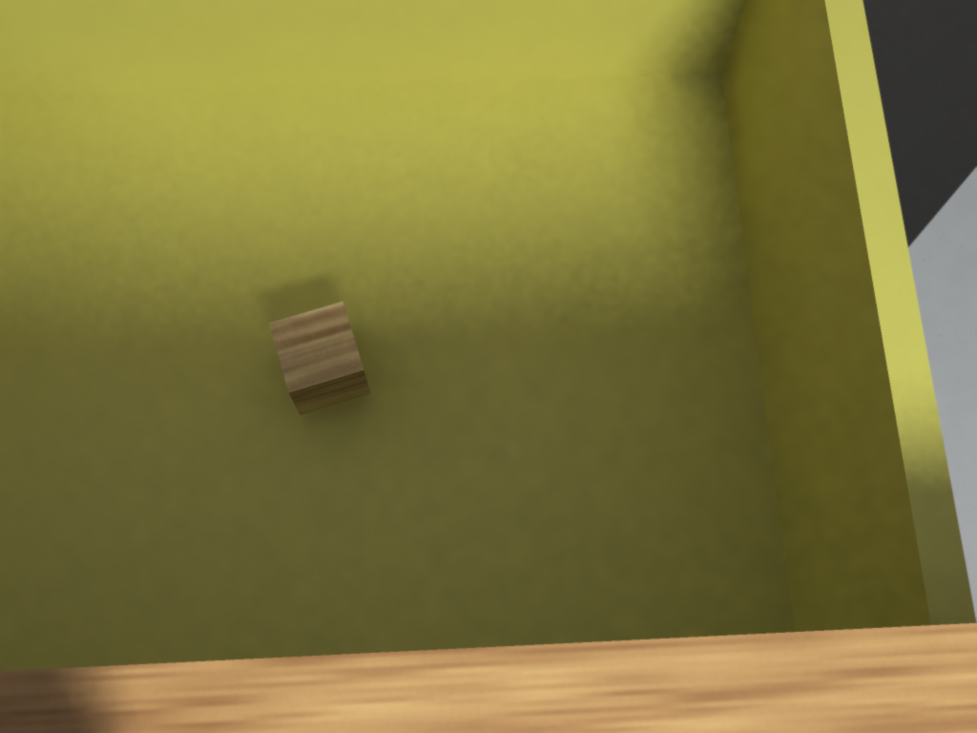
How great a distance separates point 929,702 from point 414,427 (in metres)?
0.164

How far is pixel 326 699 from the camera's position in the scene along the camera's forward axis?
0.532ft

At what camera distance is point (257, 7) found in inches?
11.69

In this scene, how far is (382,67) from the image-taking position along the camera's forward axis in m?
0.325

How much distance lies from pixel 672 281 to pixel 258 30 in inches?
5.11

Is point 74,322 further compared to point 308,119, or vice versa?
point 308,119

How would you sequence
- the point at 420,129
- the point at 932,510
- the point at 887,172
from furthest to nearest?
the point at 420,129, the point at 887,172, the point at 932,510

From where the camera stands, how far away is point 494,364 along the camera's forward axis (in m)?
0.307

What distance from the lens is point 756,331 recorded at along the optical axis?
310 mm

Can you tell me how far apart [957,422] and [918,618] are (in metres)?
1.431

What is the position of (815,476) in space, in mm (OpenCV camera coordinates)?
(75, 25, 263)

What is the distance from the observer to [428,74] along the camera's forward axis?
1.082ft

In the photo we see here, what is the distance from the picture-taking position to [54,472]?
296mm

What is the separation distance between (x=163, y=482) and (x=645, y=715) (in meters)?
0.171

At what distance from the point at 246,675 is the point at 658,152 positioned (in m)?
0.212

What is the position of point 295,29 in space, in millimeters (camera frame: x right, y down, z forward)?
(-51, -90, 306)

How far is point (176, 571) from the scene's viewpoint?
0.945ft

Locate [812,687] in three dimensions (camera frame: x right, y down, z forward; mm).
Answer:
(46, 45, 163)

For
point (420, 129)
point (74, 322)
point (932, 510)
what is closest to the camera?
point (932, 510)

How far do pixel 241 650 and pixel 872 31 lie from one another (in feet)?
1.773

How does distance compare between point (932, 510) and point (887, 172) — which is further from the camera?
point (887, 172)

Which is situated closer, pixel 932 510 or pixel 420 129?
pixel 932 510

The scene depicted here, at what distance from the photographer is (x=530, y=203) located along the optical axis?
322mm
